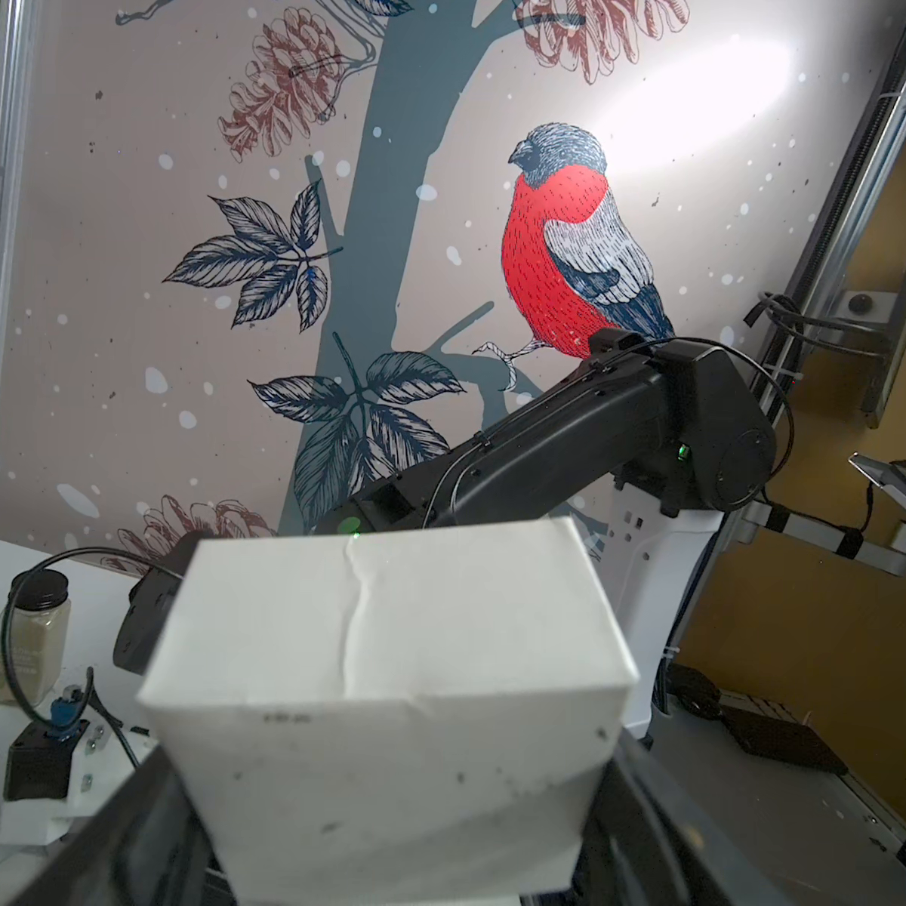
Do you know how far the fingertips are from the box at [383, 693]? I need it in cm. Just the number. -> 3
